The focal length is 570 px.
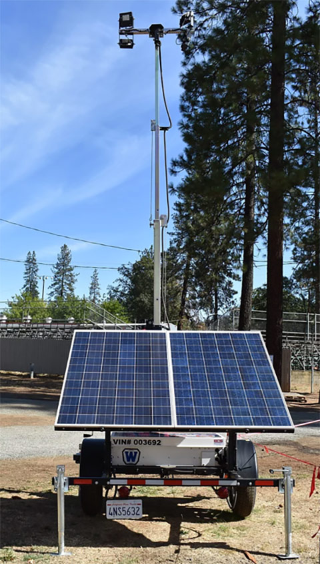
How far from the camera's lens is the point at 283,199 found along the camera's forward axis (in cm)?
1903

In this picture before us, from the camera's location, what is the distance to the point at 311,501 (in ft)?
25.9

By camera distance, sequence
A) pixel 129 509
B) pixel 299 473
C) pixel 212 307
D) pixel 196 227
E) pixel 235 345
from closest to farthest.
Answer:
1. pixel 129 509
2. pixel 235 345
3. pixel 299 473
4. pixel 196 227
5. pixel 212 307

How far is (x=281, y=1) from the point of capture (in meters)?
19.3

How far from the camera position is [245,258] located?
23781 mm

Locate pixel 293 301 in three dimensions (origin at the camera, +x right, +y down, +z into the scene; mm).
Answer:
(13269, 1995, 57094)

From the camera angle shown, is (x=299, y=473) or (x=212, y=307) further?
(x=212, y=307)

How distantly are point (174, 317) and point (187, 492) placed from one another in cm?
4571

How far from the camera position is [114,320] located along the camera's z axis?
36375 millimetres

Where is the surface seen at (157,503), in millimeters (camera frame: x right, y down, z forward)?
(-32, 3028, 7828)

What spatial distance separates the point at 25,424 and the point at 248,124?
39.2ft

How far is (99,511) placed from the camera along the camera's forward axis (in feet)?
23.5

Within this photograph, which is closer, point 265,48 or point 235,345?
point 235,345

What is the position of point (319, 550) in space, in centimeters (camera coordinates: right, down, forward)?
(165, 278, 592)

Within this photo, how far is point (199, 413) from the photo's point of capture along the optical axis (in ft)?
20.1

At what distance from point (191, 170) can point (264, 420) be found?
17.3 metres

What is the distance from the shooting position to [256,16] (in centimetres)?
1959

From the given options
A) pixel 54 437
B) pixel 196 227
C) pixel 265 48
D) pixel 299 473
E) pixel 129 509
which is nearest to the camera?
pixel 129 509

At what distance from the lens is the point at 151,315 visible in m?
59.3

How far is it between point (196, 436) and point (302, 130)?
15.4 meters

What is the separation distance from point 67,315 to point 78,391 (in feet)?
119

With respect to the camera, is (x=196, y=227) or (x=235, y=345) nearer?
(x=235, y=345)

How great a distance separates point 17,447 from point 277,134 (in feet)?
42.6
